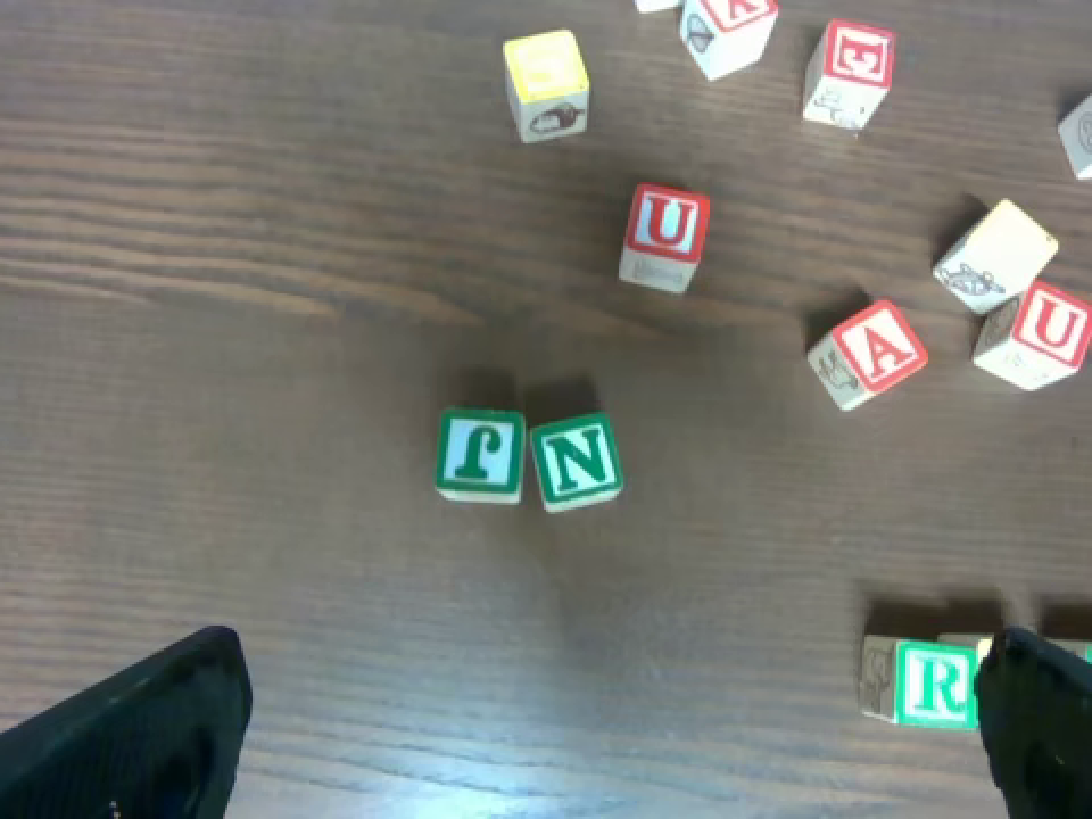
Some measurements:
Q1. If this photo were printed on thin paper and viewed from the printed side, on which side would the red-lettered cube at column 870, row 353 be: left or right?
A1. right

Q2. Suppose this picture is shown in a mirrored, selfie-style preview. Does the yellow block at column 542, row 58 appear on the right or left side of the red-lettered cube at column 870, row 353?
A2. right

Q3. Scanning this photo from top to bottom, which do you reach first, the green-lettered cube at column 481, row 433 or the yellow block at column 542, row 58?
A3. the yellow block

